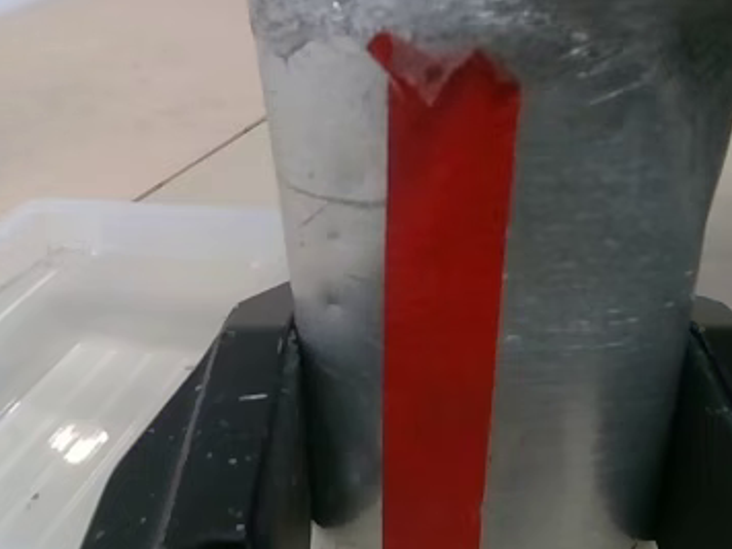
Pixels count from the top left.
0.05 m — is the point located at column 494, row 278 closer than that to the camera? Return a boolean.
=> False
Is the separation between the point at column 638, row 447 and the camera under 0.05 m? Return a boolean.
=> False
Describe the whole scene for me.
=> A scuffed silvery-grey object with a strip of red tape down its front fills much of the view, with black gripper fingers on either side. To the left is a shallow white tray or bin with a ridged bottom. The surface behind is pale beige with a thin dark line across it.
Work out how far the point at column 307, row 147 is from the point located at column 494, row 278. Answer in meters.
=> 0.019
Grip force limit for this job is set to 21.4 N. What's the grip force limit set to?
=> 21.4 N
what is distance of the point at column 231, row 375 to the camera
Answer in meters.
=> 0.076
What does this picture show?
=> A close-up of a worn silver-grey object with red tape on it between two black gripper fingers, next to a whitish plastic tray.
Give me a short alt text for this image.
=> Red-taped metallic-looking object between black gripper fingers, beside a white tray.
